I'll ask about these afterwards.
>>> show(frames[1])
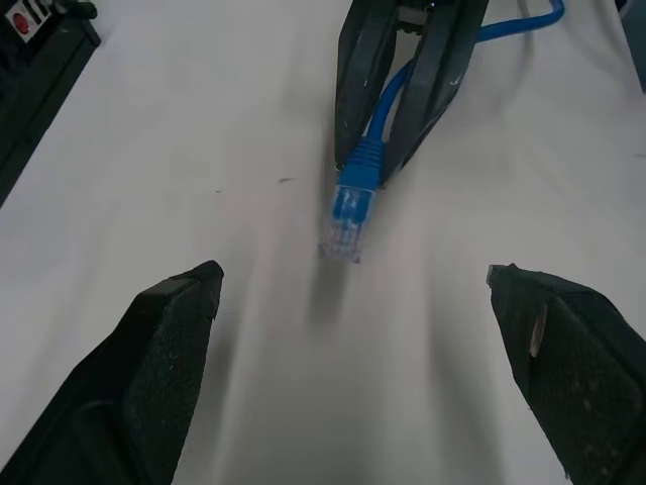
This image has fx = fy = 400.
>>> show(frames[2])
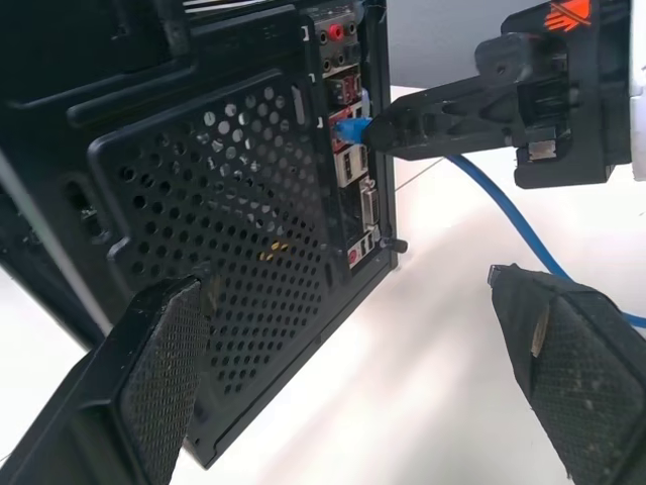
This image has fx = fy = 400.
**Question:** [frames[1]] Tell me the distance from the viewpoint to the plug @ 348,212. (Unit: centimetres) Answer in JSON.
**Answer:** {"value_cm": 11.5}

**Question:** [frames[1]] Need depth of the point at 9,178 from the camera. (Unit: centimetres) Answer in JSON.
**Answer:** {"value_cm": 19.1}

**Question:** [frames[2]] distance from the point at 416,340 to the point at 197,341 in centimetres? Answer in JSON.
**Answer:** {"value_cm": 18.3}

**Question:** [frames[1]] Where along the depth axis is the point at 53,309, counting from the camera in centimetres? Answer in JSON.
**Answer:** {"value_cm": 15.5}

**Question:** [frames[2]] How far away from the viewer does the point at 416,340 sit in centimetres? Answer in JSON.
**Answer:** {"value_cm": 24.5}

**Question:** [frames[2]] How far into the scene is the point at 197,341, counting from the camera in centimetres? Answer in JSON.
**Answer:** {"value_cm": 8.8}

